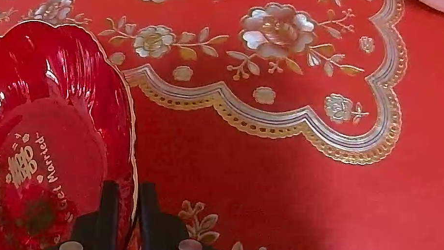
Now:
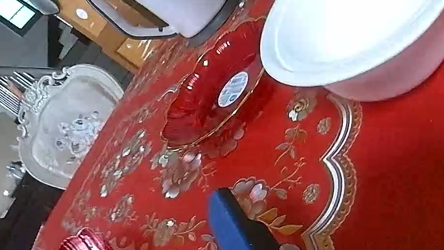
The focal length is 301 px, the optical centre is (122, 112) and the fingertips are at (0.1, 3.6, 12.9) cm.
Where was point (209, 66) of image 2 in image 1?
out of view
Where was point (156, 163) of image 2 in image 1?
out of view
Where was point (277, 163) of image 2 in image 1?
[320, 2]
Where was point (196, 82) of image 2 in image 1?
out of view
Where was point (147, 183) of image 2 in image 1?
out of view
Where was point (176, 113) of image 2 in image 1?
out of view
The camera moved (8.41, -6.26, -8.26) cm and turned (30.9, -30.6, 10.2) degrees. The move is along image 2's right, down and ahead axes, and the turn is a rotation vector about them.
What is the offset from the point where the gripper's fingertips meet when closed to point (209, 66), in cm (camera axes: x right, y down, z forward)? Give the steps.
Same point in image 1: out of view, so can't triangulate
Depth ≈ 33.0 cm
Right of the camera ≈ 9.9 cm
Down from the camera ≈ -5.3 cm
Offset = (right, down, depth) - fingertips = (9.9, -5.3, 33.0) - (0.1, 3.6, 12.9) = (9.8, -8.9, 20.1) cm
Between the fingers? no
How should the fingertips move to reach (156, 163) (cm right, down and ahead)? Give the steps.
Same point in image 1: out of view, so can't triangulate
Depth ≈ 35.2 cm
Right of the camera = (x - centre x) · depth / focal length = (156 - 122) · 35.2 / 301 = 4.0 cm
Down from the camera = (y - centre y) · depth / focal length = (163 - 112) · 35.2 / 301 = 6.0 cm
Offset = (right, down, depth) - fingertips = (4.0, 6.0, 35.2) - (0.1, 3.6, 12.9) = (3.9, 2.4, 22.3) cm
Between the fingers? no
